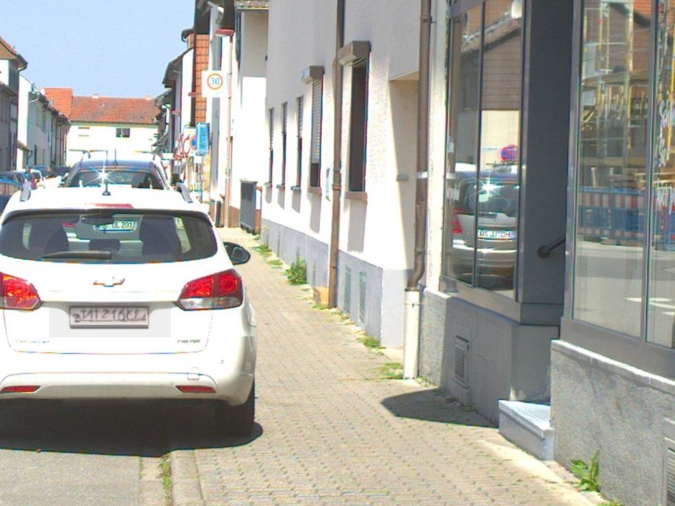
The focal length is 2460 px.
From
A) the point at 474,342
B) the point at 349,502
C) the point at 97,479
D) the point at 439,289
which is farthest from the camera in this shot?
the point at 439,289

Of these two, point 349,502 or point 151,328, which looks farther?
point 151,328

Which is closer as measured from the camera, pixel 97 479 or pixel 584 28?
pixel 97 479

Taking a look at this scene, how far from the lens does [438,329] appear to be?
1899cm

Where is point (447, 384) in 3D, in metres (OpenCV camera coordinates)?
(0.82, 0.98, 18.56)

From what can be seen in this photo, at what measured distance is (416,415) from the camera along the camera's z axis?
15.8m

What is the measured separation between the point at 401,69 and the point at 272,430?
8.97 meters

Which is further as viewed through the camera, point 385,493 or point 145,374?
point 145,374

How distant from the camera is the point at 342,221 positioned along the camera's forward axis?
1171 inches

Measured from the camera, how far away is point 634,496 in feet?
37.4

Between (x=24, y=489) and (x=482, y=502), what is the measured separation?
2.44 meters

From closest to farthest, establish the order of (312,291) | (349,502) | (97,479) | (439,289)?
(349,502)
(97,479)
(439,289)
(312,291)

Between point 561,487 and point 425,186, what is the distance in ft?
34.5

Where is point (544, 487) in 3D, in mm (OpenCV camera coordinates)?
(1015, 1141, 12105)

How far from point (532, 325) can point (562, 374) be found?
0.35 meters

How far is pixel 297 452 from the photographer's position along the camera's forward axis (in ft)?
45.9

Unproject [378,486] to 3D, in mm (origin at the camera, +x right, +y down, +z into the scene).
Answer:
(202, 1162, 12345)

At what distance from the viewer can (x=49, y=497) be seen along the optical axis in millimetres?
12020

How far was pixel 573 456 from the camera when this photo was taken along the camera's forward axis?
508 inches

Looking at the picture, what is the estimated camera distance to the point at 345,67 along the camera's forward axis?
2978cm

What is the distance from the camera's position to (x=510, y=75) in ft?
54.3

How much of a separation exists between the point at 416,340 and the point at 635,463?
36.8 feet

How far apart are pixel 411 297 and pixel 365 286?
4016 millimetres
